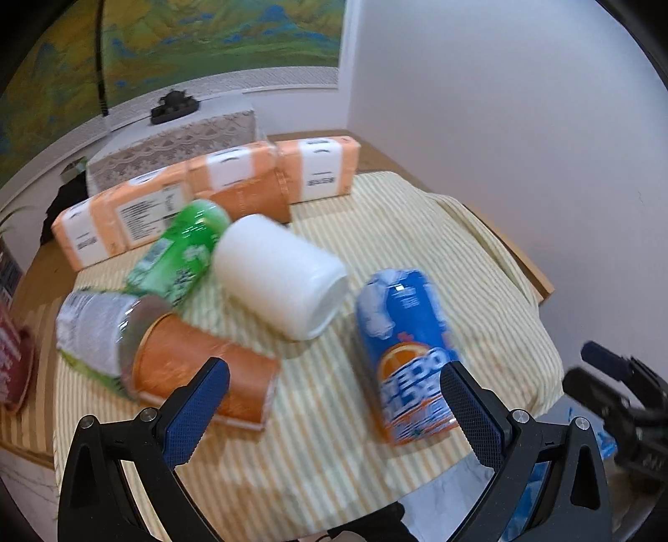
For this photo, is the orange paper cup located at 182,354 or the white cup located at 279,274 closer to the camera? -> The orange paper cup
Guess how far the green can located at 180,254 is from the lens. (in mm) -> About 198 mm
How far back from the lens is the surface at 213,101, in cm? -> About 96.1 cm
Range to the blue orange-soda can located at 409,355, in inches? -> About 5.9 in
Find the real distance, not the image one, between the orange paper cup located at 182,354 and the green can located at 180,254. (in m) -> About 0.109 m
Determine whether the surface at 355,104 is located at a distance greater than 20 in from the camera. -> Yep
